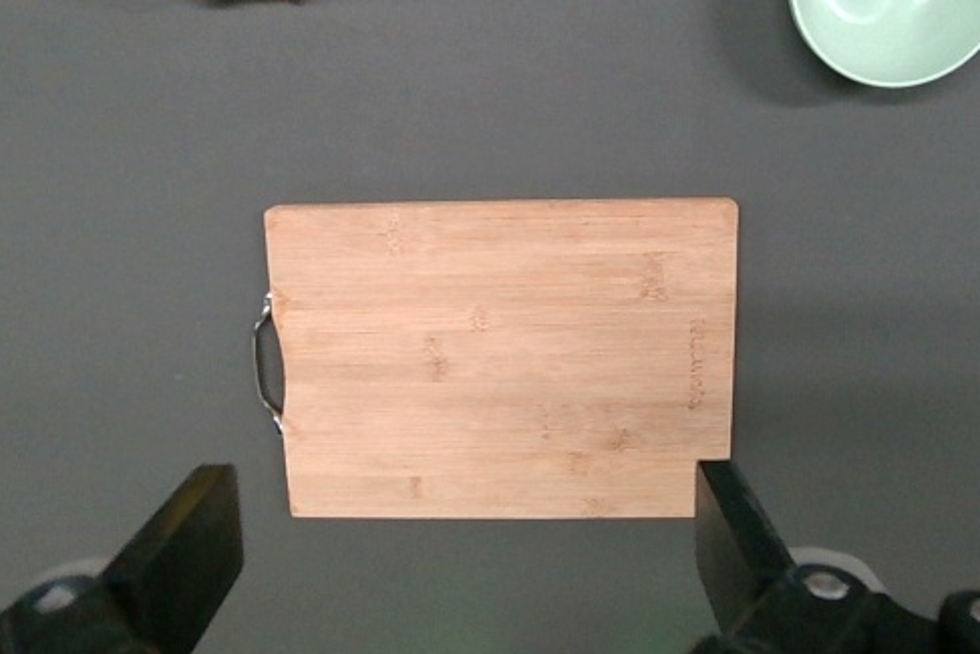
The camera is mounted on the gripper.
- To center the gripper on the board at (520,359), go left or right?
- right
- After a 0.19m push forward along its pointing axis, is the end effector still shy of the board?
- yes
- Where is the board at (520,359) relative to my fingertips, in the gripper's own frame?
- 0.010m right, 0.075m down, 0.394m forward
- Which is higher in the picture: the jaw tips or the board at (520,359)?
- the board at (520,359)
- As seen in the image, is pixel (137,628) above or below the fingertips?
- below
